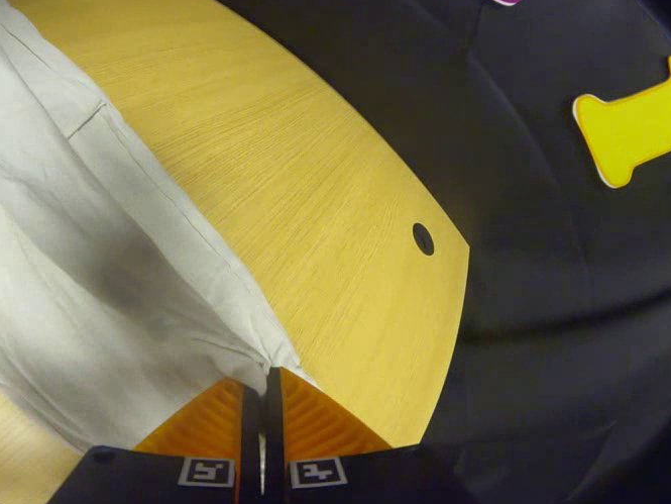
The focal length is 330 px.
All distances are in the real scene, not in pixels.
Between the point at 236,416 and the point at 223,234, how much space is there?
17.9 cm

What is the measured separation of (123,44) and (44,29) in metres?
0.116

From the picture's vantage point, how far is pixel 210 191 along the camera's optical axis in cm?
25.2

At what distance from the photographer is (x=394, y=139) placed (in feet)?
1.743

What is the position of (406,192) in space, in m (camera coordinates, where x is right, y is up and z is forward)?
(0.118, 0.106, 0.514)

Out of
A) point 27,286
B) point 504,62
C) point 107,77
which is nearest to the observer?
point 27,286

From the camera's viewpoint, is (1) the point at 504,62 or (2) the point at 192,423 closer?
(2) the point at 192,423

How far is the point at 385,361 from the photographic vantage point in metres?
0.319

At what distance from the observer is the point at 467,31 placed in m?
0.311

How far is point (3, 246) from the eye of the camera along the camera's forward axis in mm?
112

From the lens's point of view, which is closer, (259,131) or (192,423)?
(192,423)

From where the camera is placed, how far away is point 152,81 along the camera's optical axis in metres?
0.254

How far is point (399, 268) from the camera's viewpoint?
0.402 meters

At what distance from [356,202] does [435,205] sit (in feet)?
0.829

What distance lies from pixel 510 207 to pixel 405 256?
10.34 inches

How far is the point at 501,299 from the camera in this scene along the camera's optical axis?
629mm

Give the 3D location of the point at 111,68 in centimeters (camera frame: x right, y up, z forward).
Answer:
(-21.9, 21.9, 22.4)
